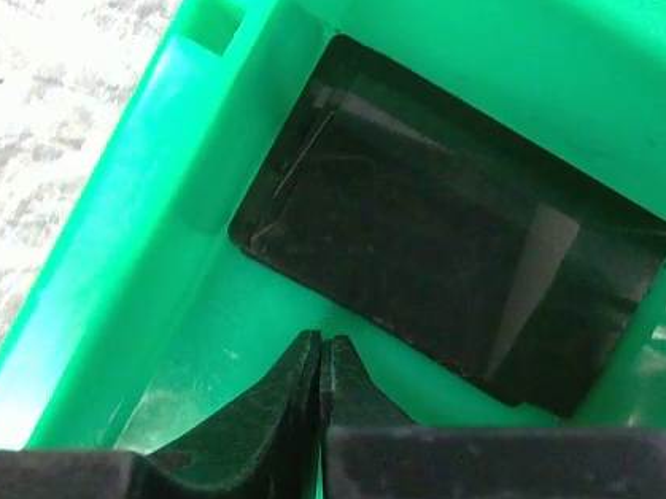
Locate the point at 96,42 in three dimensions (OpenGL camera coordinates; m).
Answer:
(-0.057, 0.050, -0.152)

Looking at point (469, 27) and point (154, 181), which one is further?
point (469, 27)

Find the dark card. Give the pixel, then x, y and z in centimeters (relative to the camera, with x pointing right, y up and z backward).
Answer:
[447, 267], at (2.9, -0.5, -15.6)

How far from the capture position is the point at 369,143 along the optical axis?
0.497 feet

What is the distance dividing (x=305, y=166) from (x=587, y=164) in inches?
2.68

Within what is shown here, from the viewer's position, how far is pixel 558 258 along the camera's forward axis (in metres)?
0.157

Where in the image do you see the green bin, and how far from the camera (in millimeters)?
(99,355), 97 millimeters

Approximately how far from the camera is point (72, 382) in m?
0.091

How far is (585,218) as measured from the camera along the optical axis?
157 mm

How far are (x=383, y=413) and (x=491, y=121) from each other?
88 millimetres

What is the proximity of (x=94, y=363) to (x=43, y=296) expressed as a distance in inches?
0.57

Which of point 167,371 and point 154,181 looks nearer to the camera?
point 154,181

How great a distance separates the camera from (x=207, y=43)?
87 millimetres

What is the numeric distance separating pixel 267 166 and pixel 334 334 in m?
0.046

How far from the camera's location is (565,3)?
9.9 cm

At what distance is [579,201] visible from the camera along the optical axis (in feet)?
0.512

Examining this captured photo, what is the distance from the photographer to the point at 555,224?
15.6cm

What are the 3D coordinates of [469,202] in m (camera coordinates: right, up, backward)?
(0.034, 0.012, -0.154)

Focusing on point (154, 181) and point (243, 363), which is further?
point (243, 363)
